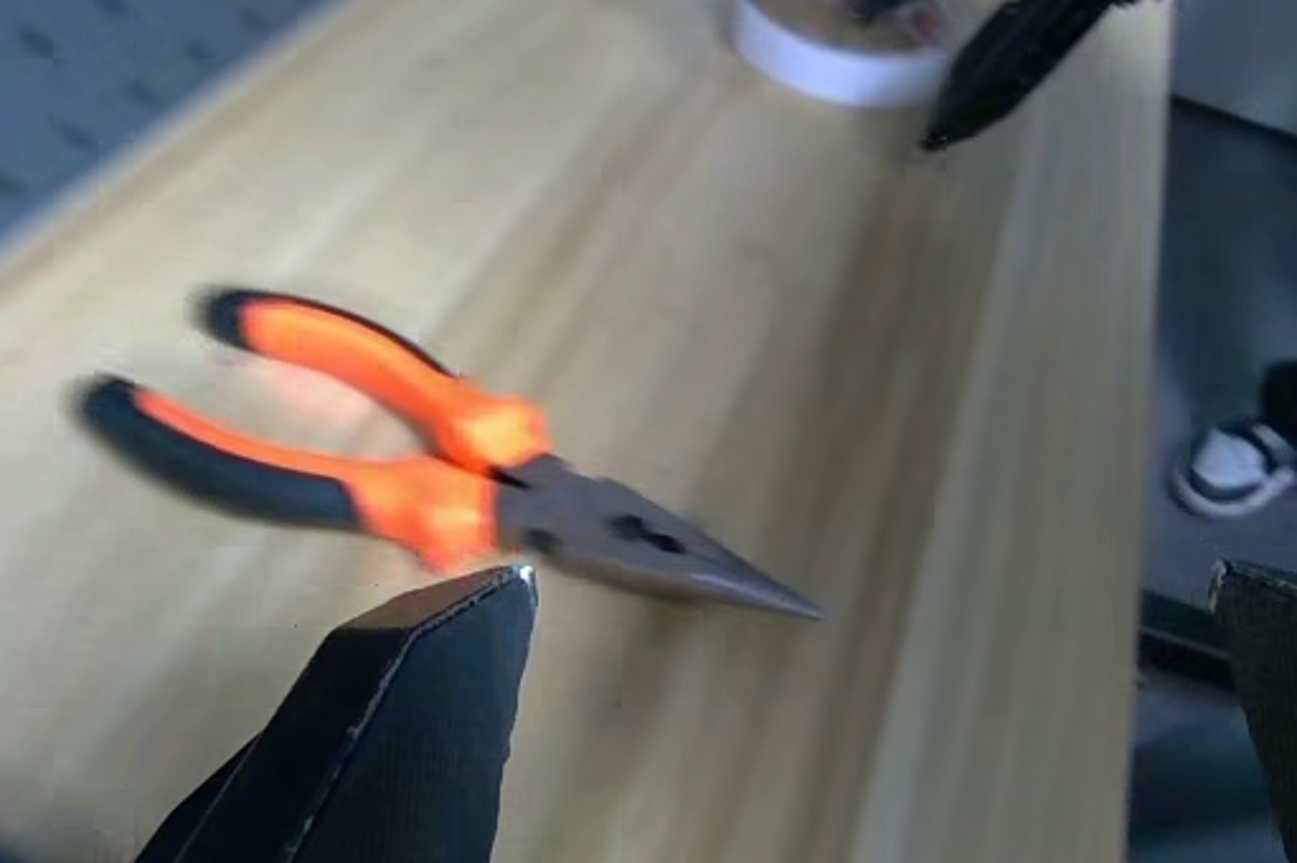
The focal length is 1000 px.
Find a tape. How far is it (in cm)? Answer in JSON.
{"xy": [793, 3], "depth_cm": 36.5}
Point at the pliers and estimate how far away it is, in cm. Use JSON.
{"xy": [493, 491], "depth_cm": 21.1}
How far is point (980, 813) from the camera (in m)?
0.20
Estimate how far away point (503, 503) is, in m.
0.21
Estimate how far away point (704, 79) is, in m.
0.35
